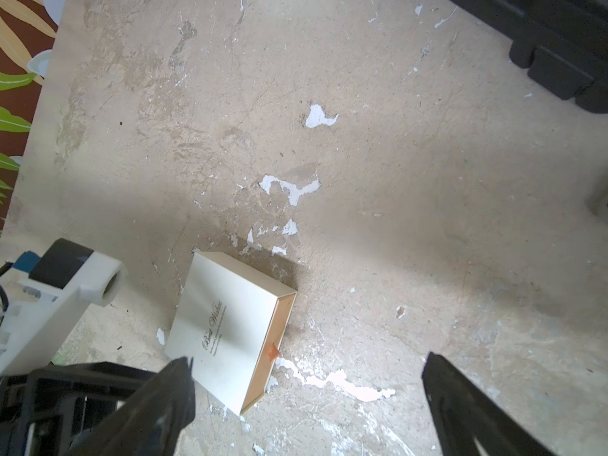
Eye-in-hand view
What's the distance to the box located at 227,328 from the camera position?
Roughly 21.0 centimeters.

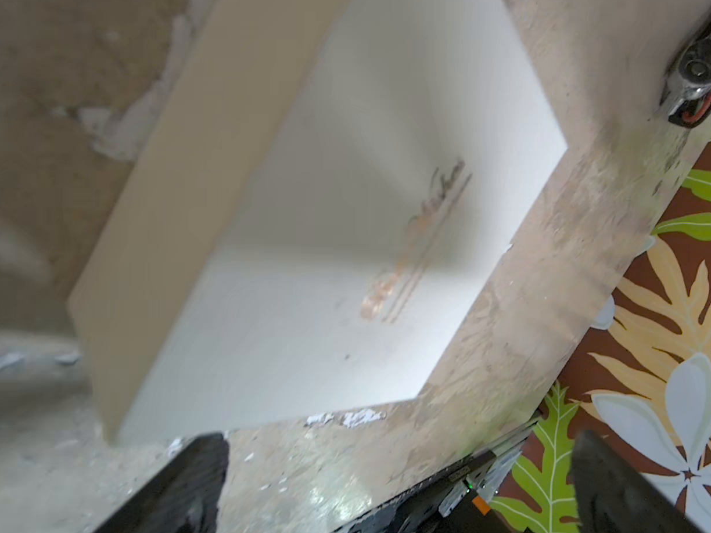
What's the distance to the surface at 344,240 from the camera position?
Roughly 7.3 centimeters.

